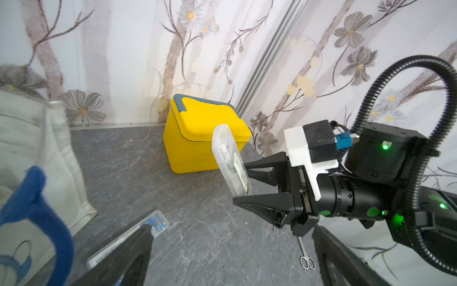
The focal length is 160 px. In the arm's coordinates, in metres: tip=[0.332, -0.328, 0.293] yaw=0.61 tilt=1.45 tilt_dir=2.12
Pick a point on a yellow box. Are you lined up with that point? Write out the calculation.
Yellow box: pixel (196, 114)
Spot straight below the gripper: below the picture
Gap right in the picture ≈ -0.043 m
Gap up in the picture ≈ 0.306 m
Picture right, in the arm's axes = (cos(yaw), sin(yaw)) = (cos(0.61), sin(0.61)) = (0.820, 0.573)
Picture up, in the arm's axes = (-sin(yaw), cos(yaw)) = (-0.573, 0.820)
Move = gap right * picture right + gap up * picture up = -0.043 * (0.820, 0.573) + 0.306 * (-0.573, 0.820) = (-0.211, 0.226) m
Goal = tip + move = (0.332, -0.328) + (-0.211, 0.226) = (0.121, -0.102) m
Distance to move = sqrt((-0.211)^2 + 0.226^2) = 0.309 m
Lined up (within 0.02 m)? 0.309 >= 0.02, so no
